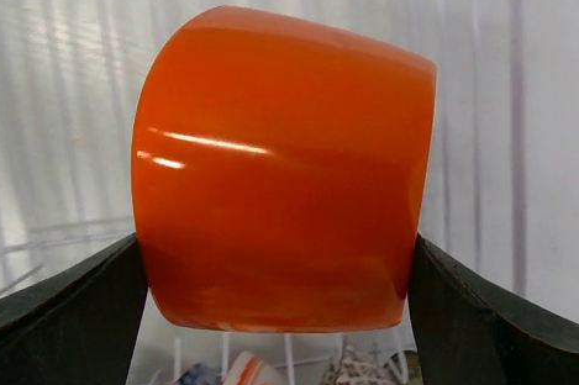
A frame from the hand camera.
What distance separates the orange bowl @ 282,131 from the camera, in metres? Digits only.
0.124
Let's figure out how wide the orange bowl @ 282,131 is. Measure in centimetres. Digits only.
7.6
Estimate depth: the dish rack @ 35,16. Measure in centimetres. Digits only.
29.6
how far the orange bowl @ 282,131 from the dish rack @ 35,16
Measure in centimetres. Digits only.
24.9
